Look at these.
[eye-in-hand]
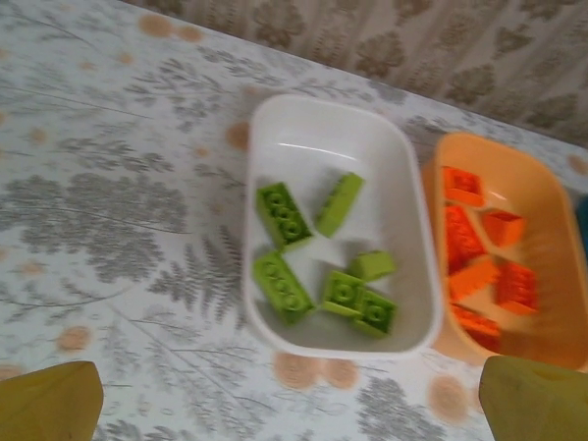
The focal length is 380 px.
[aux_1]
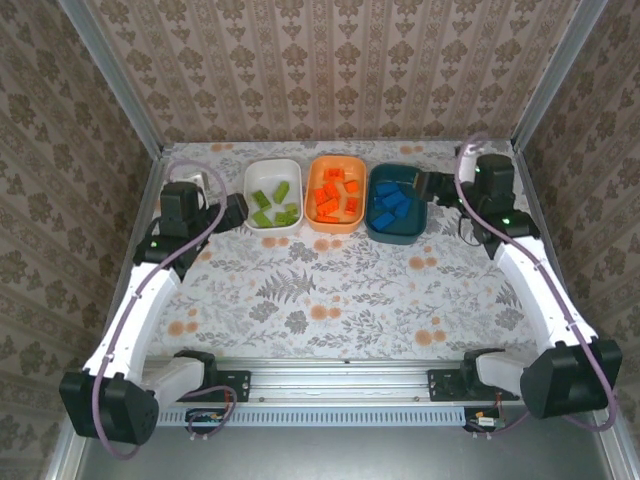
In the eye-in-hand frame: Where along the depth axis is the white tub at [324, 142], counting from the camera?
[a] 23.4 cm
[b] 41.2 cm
b
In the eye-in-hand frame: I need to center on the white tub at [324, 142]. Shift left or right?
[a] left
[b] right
b
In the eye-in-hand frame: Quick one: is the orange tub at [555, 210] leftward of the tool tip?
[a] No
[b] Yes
a
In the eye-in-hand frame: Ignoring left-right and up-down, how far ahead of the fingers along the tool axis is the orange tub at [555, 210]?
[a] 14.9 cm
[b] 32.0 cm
b
